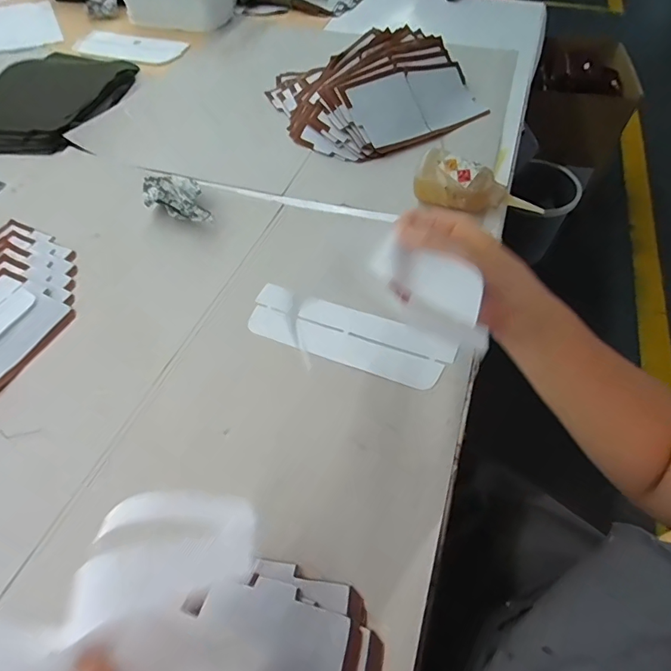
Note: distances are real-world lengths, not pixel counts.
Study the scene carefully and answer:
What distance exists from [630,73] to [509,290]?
1.794m

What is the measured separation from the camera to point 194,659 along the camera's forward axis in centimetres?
24.6

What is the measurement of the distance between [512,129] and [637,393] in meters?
0.545

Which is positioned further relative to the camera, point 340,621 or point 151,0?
point 151,0

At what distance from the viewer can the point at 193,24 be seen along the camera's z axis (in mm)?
1003

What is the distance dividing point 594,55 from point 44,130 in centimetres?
165.6

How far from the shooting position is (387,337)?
475 millimetres

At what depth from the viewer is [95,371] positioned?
1.569ft

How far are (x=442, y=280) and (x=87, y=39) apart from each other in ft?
3.577

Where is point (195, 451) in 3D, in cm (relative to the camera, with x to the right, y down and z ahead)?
(-12.4, 10.4, 41.3)

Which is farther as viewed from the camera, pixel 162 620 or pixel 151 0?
pixel 151 0

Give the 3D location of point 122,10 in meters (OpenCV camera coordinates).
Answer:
(-0.491, -0.753, 1.039)

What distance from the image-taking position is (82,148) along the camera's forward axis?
708mm

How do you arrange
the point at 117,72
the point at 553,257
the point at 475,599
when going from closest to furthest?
1. the point at 475,599
2. the point at 117,72
3. the point at 553,257

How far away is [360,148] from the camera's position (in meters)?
0.685

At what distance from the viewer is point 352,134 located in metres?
0.687

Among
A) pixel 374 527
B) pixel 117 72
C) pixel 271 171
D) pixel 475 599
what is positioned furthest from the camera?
pixel 117 72

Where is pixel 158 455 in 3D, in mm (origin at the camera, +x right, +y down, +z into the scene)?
(-155, 106, 408)

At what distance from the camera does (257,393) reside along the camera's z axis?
45.1cm

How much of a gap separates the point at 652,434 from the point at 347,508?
0.243 metres

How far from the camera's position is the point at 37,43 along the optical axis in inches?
39.02

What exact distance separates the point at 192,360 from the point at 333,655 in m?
0.296
